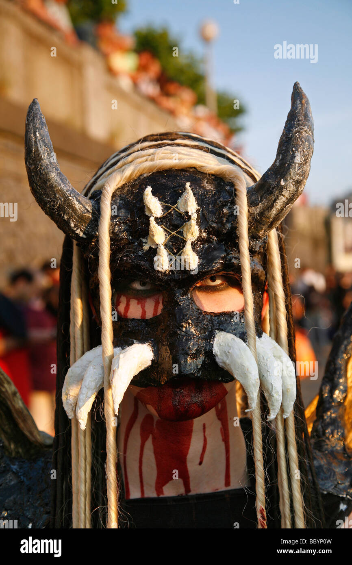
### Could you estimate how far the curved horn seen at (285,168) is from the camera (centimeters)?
62.8 cm.

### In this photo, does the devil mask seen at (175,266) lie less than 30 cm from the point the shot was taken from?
No.

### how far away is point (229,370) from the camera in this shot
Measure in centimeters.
62.4 cm.

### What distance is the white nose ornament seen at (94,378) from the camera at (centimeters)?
64.0 cm.

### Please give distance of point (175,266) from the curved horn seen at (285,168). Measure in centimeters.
12.7 cm.

